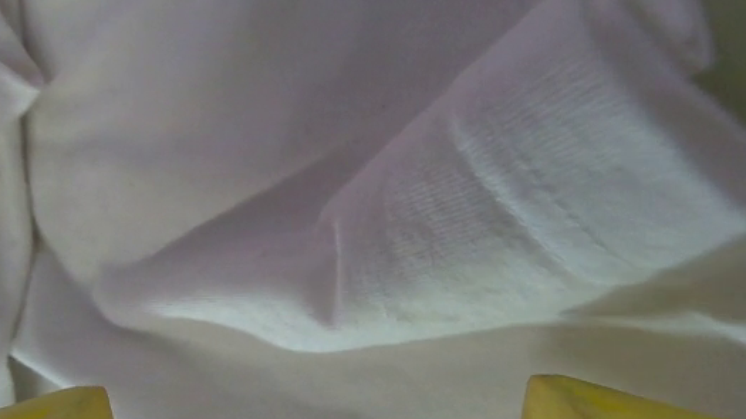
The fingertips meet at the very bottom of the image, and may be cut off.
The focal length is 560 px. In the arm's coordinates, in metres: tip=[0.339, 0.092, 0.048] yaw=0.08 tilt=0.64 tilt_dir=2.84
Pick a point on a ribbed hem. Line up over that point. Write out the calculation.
Ribbed hem: pixel (530, 225)
Going straight down, the gripper lands at: (406, 328)
Error right in the image ≈ 0.032 m
Error up in the image ≈ 0.036 m
Image right, in the arm's axes = (cos(yaw), sin(yaw)) = (cos(0.08), sin(0.08)) = (0.997, 0.080)
Image up, in the arm's axes = (-sin(yaw), cos(yaw)) = (-0.080, 0.997)
Move = error right * image right + error up * image up = 0.032 * (0.997, 0.080) + 0.036 * (-0.080, 0.997) = (0.029, 0.038) m
Goal = tip + move = (0.339, 0.092) + (0.029, 0.038) = (0.368, 0.130) m
Length of the move = sqrt(0.029^2 + 0.038^2) = 0.048 m
Already lined up (within 0.02 m)? 0.048 >= 0.02, so no
